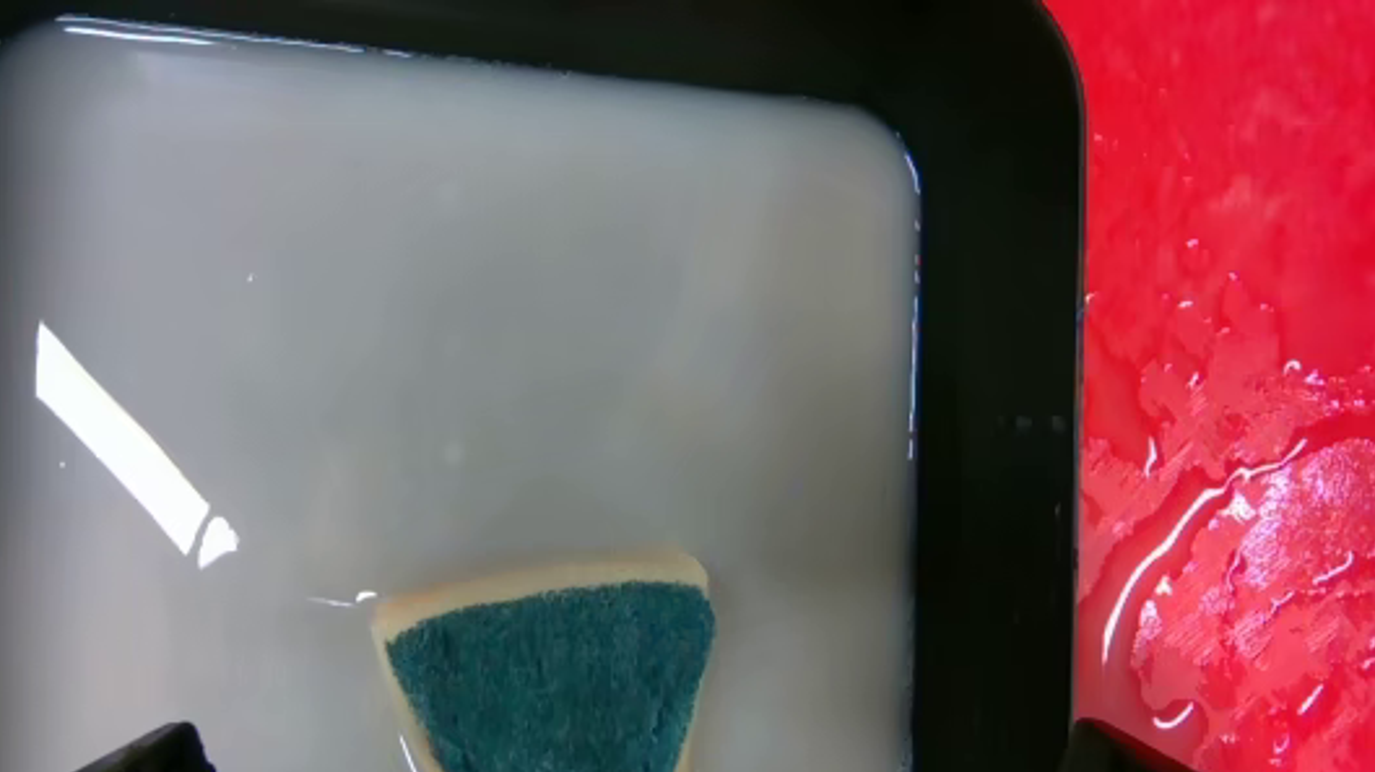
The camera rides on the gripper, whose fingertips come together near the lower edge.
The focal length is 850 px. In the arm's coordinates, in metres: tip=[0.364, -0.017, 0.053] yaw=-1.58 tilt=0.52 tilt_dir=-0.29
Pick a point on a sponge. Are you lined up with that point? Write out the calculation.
Sponge: at (547, 658)
Going straight down, the gripper lands at: (594, 693)
Error right in the picture ≈ -0.008 m
Error up in the picture ≈ 0.005 m
Picture right, in the arm's axes = (cos(yaw), sin(yaw)) = (cos(-1.58), sin(-1.58)) = (-0.009, -1.000)
Picture up, in the arm's axes = (-sin(yaw), cos(yaw)) = (1.000, -0.009)
Move = error right × picture right + error up × picture up = -0.008 × (-0.009, -1.000) + 0.005 × (1.000, -0.009) = (0.005, 0.008) m
Goal = tip + move = (0.364, -0.017) + (0.005, 0.008) = (0.369, -0.009) m
Distance to move = √(0.005² + 0.008²) = 0.009 m
Lined up (within 0.02 m)? 0.009 < 0.02, so yes
